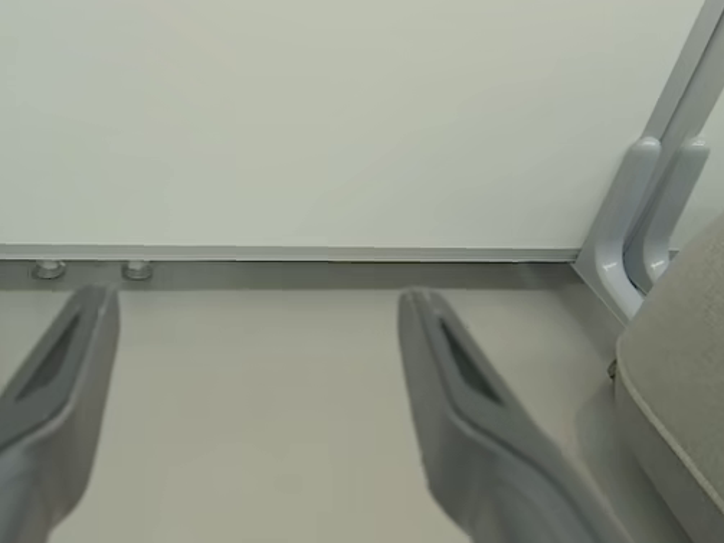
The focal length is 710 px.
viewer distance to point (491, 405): 4 inches.
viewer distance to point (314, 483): 26 inches.
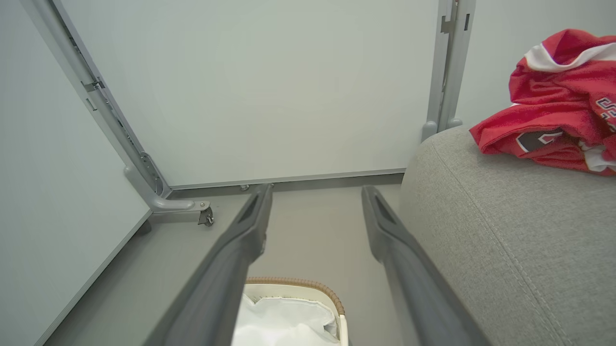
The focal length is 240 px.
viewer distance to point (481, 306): 9 inches.
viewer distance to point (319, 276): 24 inches.
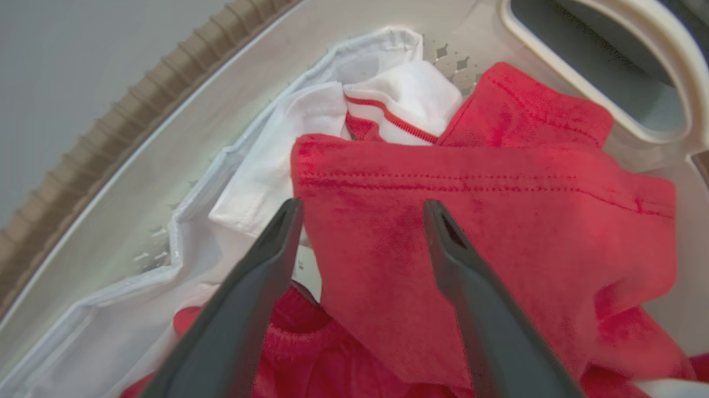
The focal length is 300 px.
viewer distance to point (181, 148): 5 inches.
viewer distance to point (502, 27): 5 inches.
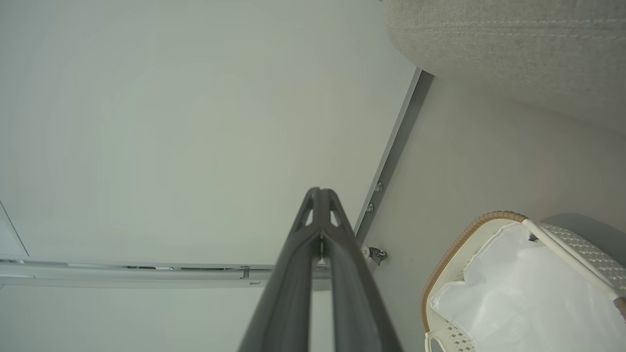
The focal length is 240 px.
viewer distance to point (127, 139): 26 inches.
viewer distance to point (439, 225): 26 inches.
